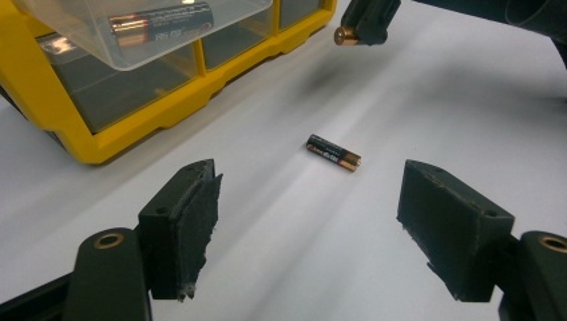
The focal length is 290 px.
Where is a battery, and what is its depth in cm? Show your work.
Pixel: (332, 151)
Edges: (307, 140), (359, 165)
Apparent size = sqrt((359 - 307)^2 + (165 - 140)^2) = 58 px
Physical size: about 5.1 cm
Depth = focal length * physical size / apparent size = 290 * 5.1 / 58 = 25.5 cm
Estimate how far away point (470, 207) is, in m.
0.071
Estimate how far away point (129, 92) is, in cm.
23.9
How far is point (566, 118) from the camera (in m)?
0.330
